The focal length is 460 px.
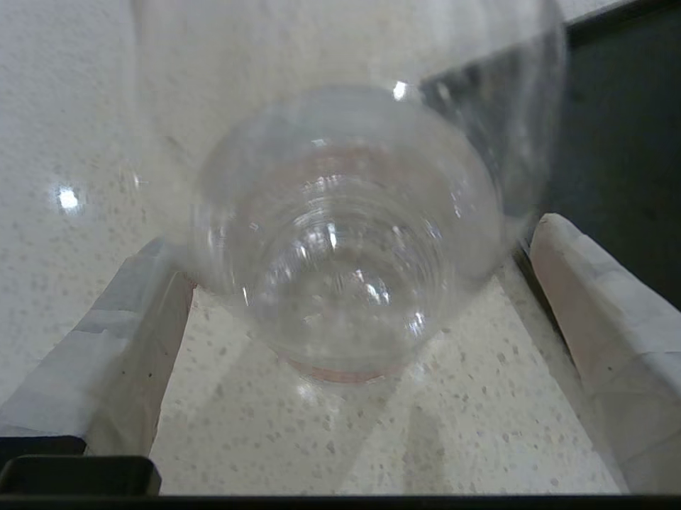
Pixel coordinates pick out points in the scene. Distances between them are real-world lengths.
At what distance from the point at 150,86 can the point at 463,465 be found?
10.16 inches

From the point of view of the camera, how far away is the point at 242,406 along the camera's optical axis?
0.643 feet

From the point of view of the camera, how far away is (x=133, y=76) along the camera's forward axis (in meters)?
0.270

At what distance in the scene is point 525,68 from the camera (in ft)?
0.886

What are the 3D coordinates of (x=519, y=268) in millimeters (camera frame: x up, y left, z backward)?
(-6, -83, -218)

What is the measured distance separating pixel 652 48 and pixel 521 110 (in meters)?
0.077

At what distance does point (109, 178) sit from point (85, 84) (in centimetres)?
7.2

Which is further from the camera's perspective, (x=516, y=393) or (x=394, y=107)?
(x=394, y=107)

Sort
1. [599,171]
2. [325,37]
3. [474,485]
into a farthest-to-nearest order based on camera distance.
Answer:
[325,37] > [599,171] > [474,485]

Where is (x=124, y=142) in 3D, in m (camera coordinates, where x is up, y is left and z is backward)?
(0.062, 0.120, -0.252)

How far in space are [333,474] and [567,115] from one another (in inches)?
8.36

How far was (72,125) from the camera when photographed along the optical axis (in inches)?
10.14

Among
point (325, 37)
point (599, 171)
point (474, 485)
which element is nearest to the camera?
point (474, 485)

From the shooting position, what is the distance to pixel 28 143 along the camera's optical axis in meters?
0.254

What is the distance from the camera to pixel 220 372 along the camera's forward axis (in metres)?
0.202

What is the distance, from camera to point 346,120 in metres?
0.259

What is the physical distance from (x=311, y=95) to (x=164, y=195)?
0.104 meters

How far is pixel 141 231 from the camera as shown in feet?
0.755

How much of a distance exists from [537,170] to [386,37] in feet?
0.410

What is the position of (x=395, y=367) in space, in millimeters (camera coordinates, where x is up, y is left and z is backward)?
(-49, -24, -201)

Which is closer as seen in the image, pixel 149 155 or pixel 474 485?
pixel 474 485

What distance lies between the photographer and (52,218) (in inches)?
9.22
